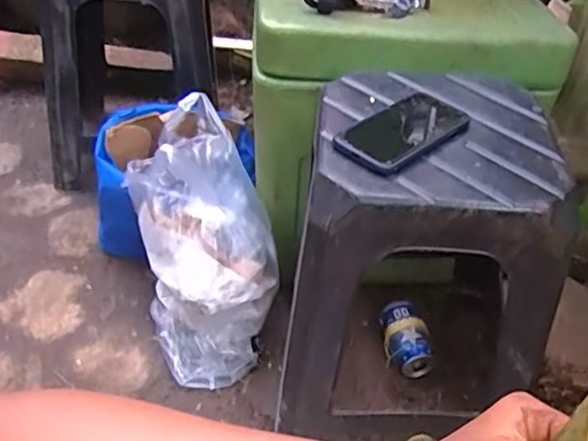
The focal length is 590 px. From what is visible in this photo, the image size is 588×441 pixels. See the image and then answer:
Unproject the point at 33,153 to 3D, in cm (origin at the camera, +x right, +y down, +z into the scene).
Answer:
(-61.0, -15.9, 142.6)

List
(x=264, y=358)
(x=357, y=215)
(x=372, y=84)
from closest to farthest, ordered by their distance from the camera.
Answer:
(x=357, y=215)
(x=372, y=84)
(x=264, y=358)

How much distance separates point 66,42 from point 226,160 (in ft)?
1.177

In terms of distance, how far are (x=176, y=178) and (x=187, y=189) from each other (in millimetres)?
28

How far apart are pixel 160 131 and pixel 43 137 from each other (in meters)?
0.608

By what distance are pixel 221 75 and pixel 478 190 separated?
1.184 metres

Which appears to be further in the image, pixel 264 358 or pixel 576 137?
pixel 576 137

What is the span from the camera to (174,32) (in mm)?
1160

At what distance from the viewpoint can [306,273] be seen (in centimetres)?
59.6

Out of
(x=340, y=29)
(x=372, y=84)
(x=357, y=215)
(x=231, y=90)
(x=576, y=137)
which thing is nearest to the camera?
(x=357, y=215)

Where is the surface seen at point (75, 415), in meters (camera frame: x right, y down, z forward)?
(-0.116, 0.103, 0.320)

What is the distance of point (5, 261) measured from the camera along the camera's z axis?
1.053 meters

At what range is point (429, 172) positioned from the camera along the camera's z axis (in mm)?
577

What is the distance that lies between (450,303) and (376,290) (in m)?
0.133

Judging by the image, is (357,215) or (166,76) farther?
(166,76)

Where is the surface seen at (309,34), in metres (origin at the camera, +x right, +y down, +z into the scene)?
(0.021, -0.244, 0.772)

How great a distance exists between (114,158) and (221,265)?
0.858 feet

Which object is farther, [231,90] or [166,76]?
[231,90]

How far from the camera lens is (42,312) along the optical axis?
98.9cm

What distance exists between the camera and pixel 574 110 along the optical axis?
3.333 feet

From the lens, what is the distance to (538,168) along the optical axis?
587mm

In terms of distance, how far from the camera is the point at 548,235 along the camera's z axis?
54.2 cm

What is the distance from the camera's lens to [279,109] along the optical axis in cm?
82.6
